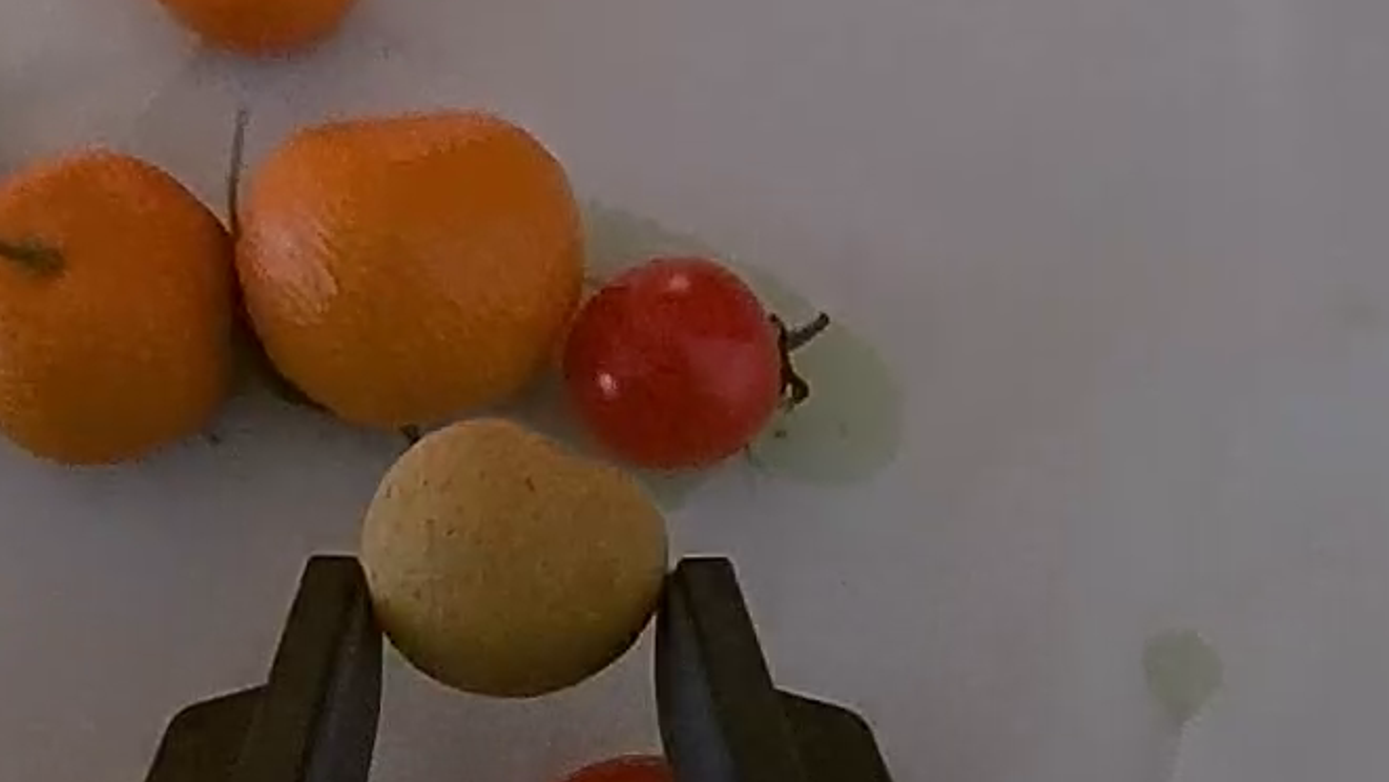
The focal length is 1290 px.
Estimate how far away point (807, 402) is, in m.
0.162
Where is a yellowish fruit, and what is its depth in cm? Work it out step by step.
Pixel: (513, 562)
Opposite edges: (370, 504), (644, 626)
Apparent size = √((644 − 370)² + (626 − 504)²) = 300 px
Actual size ≈ 2.6 cm
Depth = focal length × actual size ÷ apparent size = 1290 × 2.6 ÷ 300 = 11.2 cm
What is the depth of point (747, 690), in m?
0.093
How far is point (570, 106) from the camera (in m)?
0.188
